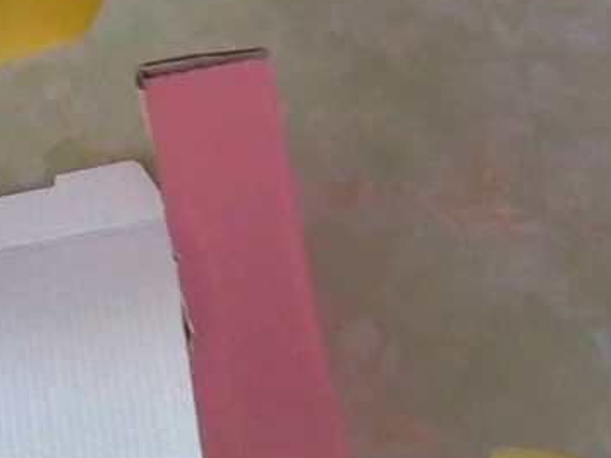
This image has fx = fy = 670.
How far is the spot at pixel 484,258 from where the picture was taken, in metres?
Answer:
Somewhere near 0.265 m.
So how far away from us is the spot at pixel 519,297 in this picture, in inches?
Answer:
Its depth is about 10.4 in.
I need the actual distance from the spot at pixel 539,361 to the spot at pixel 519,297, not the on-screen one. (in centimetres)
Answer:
Around 2.4 cm, point to point.
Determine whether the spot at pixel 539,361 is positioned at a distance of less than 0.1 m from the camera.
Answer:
no
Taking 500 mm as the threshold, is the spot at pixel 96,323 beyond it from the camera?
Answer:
no
